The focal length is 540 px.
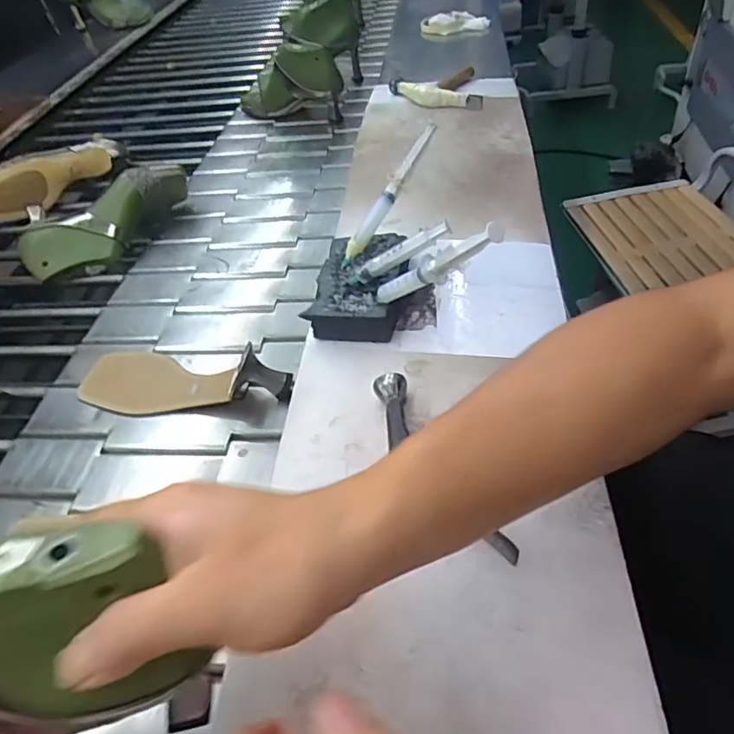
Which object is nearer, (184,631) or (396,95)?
(184,631)

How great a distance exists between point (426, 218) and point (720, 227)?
690 millimetres

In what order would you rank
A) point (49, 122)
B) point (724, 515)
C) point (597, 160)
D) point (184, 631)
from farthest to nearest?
point (597, 160)
point (49, 122)
point (724, 515)
point (184, 631)

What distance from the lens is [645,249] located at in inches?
37.82

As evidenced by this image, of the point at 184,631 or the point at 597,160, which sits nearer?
the point at 184,631

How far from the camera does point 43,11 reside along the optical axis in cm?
174.5

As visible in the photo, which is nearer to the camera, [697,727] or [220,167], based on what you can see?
[697,727]

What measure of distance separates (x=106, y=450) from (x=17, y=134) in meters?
0.930

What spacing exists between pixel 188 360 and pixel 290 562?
0.429m

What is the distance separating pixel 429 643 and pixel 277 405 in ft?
0.952

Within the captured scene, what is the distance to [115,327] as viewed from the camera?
0.673m

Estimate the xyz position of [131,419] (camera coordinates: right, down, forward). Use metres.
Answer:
(-0.235, 0.050, 0.573)

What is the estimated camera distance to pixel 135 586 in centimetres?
23.6

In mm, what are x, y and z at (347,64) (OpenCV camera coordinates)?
(-42, -636, 1092)

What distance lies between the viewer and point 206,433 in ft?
1.812

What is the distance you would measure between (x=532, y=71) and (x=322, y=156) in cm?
192.9

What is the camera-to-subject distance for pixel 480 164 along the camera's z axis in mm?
708

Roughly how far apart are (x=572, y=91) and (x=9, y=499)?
2517mm

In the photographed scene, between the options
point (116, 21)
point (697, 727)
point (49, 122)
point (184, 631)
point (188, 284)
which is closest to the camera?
point (184, 631)

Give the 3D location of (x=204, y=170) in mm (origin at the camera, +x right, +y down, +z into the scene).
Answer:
(-280, -343, 938)

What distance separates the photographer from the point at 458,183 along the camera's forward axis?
27.04 inches

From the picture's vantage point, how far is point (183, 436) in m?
0.551

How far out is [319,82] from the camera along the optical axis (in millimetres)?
937
